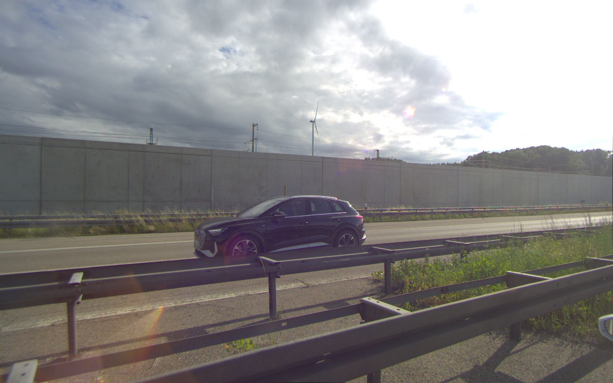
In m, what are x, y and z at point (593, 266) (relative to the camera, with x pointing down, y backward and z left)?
(0.92, -4.16, -3.77)

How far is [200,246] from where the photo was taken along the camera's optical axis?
9.82m

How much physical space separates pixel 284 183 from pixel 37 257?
19784 mm

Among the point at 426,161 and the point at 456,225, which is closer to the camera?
the point at 456,225

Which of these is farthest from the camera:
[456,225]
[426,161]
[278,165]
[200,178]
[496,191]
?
[496,191]

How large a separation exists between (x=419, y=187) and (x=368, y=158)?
311 inches

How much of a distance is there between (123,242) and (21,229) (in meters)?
7.74

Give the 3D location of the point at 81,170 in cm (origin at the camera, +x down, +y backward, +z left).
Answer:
(-138, -1978, 1430)

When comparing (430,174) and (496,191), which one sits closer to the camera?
(430,174)

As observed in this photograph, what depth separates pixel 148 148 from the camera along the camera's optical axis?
21.7 meters

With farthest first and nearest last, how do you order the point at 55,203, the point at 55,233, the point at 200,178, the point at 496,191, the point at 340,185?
the point at 496,191 > the point at 340,185 > the point at 200,178 > the point at 55,203 > the point at 55,233

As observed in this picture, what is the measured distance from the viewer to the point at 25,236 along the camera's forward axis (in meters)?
13.2

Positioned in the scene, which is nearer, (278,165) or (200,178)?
(200,178)

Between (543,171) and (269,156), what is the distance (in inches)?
1887

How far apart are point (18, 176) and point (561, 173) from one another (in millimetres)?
69827

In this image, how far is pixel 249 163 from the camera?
25.4 meters

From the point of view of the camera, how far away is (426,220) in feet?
74.8

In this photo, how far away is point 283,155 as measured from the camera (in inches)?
1062

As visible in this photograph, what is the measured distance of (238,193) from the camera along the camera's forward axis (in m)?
25.0

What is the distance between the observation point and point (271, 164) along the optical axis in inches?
1039

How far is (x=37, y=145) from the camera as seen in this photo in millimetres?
18716

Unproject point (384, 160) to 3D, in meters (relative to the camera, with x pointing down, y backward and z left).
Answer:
(-3.37, -32.95, -7.98)

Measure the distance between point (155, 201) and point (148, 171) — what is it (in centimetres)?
208
